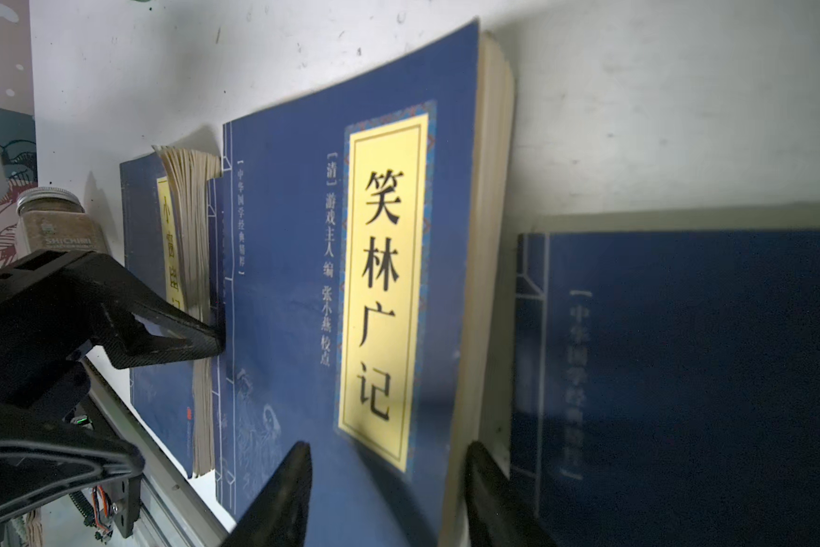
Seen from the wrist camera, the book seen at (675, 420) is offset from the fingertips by 6.8 centimeters right.
